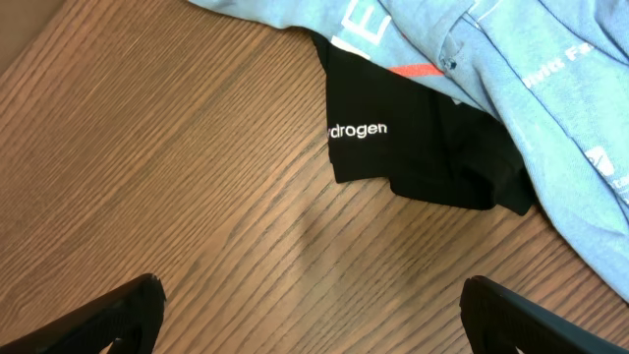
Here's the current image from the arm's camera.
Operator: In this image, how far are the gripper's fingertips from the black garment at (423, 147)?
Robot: 15.1cm
